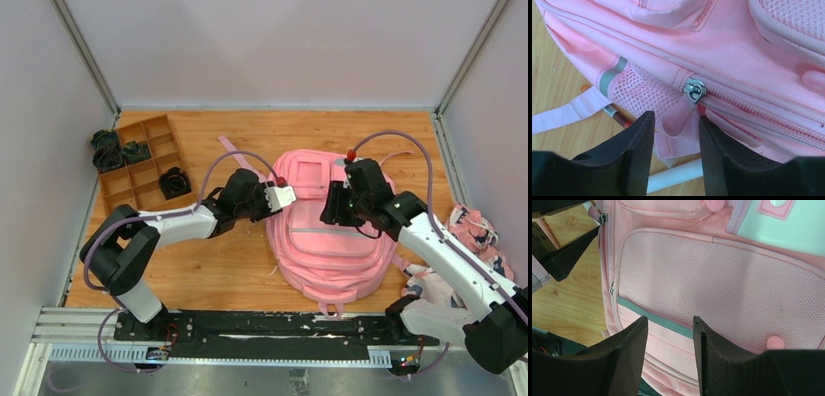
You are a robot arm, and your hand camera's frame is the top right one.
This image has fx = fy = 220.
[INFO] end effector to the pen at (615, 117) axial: 5 cm
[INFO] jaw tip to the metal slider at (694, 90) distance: 4 cm
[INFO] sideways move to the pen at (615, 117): Left: 7 cm
